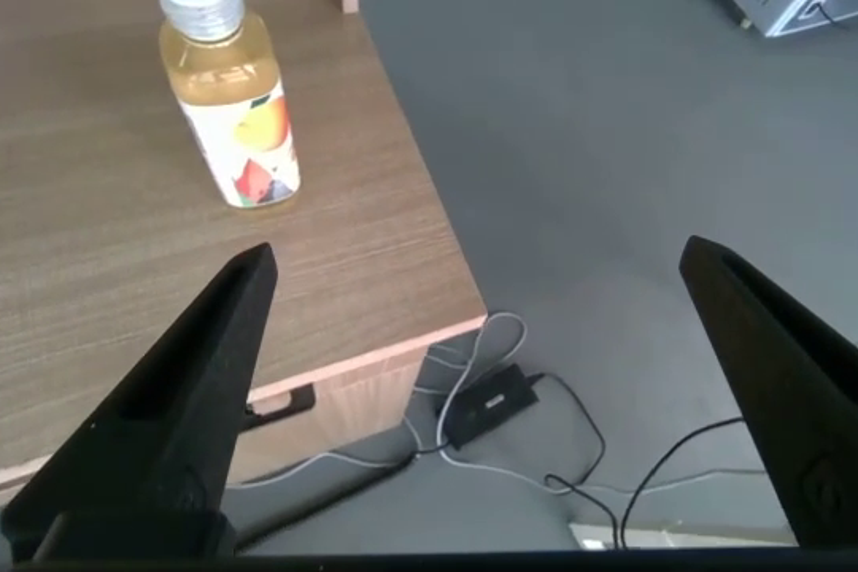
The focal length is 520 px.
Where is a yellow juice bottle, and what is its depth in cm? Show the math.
Pixel: (234, 119)
Edges: (183, 112), (281, 82)
Size in the image = sqrt((281 - 183)**2 + (112 - 82)**2) = 102 px
Real size ~ 5.9 cm
Depth = focal length * real size / size in the image = 520 * 5.9 / 102 = 30.1 cm
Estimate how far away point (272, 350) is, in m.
0.361
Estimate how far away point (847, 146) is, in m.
1.573
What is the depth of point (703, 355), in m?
1.238
